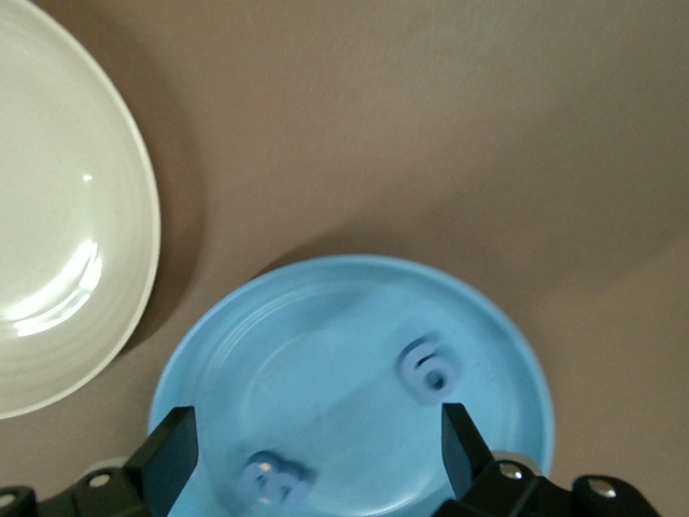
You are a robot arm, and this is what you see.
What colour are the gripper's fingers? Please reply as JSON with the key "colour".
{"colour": "black"}
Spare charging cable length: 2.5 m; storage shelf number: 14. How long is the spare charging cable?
2.5 m
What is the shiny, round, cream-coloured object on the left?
It is a glossy plate or shallow dish, only partly in view.
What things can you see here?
Two plates, two small blue pieces, black gripper fingers
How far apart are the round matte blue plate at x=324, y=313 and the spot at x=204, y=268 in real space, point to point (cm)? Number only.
6.5
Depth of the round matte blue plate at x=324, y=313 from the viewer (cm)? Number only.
21.2
